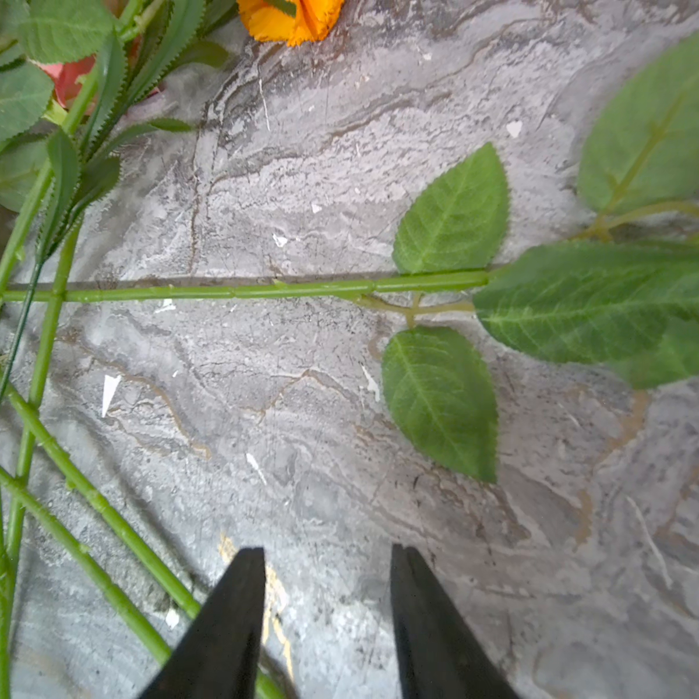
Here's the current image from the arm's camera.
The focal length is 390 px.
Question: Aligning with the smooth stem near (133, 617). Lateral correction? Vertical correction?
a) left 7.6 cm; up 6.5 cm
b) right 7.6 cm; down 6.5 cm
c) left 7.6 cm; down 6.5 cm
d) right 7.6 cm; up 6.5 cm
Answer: c

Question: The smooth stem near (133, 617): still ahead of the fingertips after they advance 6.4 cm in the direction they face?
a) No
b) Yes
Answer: a

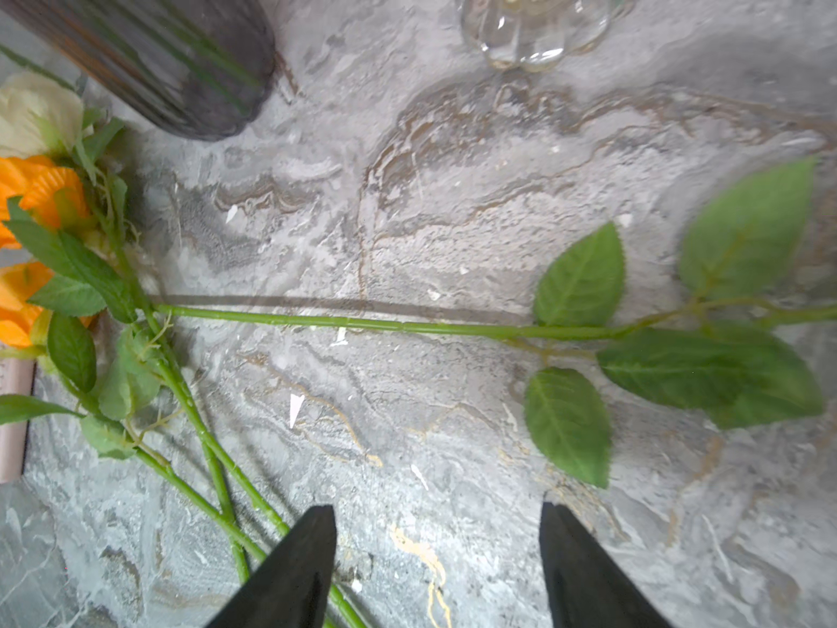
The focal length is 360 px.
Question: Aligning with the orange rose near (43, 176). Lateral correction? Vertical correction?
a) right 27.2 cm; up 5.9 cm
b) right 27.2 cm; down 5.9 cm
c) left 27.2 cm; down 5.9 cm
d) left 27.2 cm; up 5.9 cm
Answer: d

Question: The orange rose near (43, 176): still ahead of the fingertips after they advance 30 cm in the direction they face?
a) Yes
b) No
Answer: b

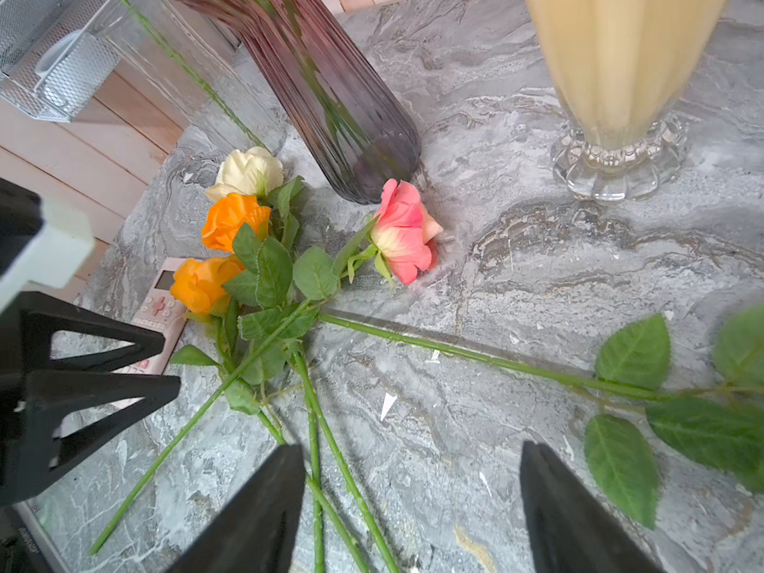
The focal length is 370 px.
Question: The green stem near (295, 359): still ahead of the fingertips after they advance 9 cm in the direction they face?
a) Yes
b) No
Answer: a

